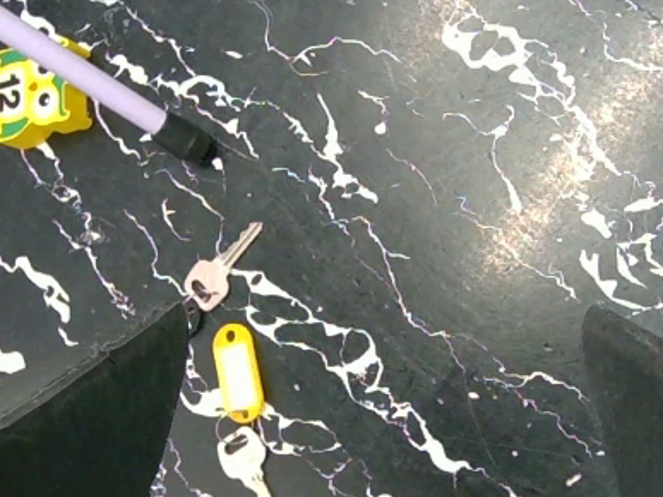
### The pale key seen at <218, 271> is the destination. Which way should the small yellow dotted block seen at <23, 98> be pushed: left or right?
right

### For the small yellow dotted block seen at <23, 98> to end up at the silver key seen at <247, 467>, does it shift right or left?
right

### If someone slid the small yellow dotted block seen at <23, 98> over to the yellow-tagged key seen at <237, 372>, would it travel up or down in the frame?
down

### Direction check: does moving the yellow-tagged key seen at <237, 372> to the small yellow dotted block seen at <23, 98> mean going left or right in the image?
left

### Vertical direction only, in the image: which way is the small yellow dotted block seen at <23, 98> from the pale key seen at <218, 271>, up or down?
up

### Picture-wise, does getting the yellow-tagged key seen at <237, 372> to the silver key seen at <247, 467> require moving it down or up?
down

